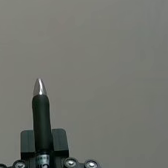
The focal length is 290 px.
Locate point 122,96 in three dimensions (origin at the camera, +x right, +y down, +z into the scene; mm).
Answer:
(37, 12, 305)

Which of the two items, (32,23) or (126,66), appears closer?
(126,66)

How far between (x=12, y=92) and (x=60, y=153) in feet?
0.663

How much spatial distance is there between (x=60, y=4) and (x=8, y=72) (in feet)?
0.330

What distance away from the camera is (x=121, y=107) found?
0.305 metres

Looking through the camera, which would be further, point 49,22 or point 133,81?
point 49,22

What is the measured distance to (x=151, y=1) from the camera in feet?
0.982

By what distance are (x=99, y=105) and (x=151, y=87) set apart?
0.054 meters

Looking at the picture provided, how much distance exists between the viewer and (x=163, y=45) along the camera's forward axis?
0.296 metres

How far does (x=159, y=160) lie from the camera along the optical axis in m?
0.294

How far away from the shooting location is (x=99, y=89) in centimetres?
31.1

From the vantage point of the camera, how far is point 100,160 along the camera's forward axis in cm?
30.8

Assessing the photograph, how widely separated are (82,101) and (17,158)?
3.94 inches

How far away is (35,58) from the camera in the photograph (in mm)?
331

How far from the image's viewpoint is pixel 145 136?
0.298 m

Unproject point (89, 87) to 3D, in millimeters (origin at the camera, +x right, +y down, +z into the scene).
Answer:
(4, 3, 314)
